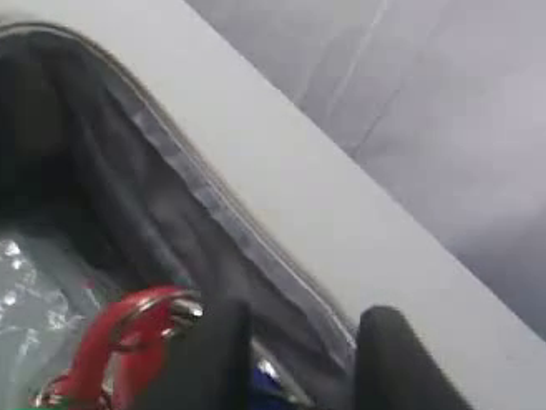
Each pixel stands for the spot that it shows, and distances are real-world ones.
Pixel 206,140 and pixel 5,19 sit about 11.8in from each other.
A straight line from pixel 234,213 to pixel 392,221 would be 13.4in long.
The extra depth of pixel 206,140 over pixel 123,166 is 10.3in.
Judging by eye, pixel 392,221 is 26.5in from the camera.
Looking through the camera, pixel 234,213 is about 13.9in away.
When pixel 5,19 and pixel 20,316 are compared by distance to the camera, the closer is pixel 5,19.
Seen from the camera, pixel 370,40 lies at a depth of 27.8in.
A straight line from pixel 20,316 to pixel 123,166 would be 4.1in long.
